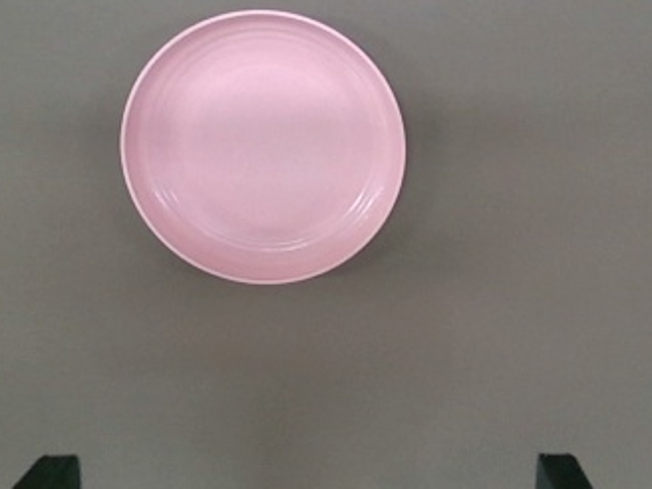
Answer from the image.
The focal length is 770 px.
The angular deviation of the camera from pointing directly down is 22 degrees.
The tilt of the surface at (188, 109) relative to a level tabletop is 6 degrees.
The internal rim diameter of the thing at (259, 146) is 188mm.
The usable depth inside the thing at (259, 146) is 20mm.
